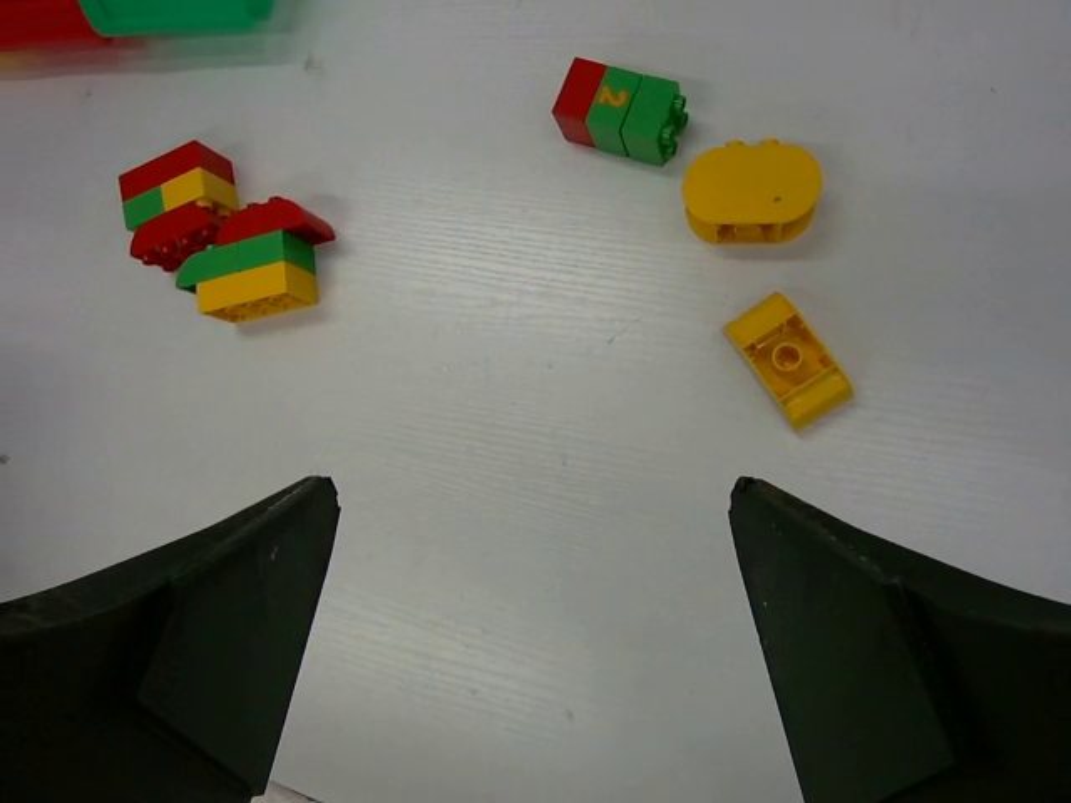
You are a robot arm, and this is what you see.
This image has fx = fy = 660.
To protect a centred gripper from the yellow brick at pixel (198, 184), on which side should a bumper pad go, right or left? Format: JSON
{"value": "left"}
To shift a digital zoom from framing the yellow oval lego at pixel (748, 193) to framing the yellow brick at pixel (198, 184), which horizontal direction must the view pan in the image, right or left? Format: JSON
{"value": "left"}
